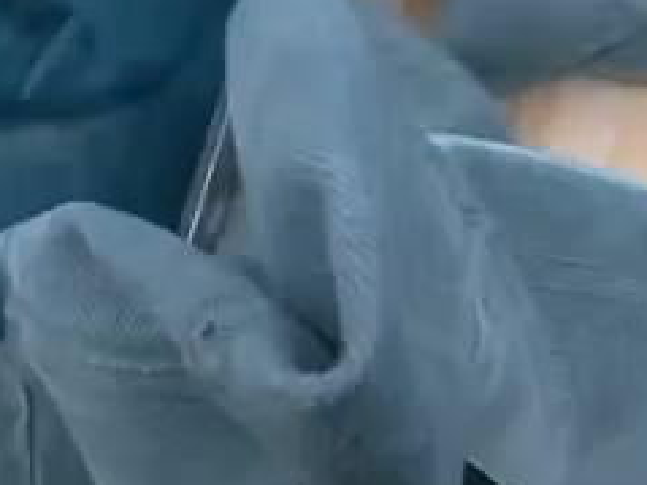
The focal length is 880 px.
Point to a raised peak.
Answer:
(291,310)

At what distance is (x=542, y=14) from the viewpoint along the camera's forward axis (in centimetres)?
29.9

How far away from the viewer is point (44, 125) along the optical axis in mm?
242

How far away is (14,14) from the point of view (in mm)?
241

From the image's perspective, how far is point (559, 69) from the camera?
33.1cm

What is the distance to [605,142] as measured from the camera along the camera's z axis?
0.348 metres

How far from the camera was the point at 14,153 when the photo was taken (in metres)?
0.242
